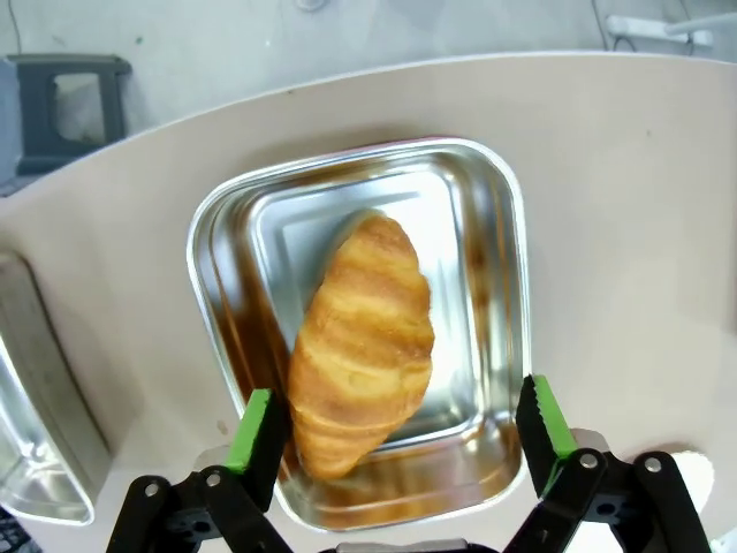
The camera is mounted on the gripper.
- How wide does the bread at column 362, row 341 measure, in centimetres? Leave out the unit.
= 6.3
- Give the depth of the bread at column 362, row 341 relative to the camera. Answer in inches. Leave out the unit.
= 6.9
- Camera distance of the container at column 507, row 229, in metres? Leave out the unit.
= 0.158
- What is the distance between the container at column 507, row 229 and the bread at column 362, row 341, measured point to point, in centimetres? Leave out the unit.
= 7.5
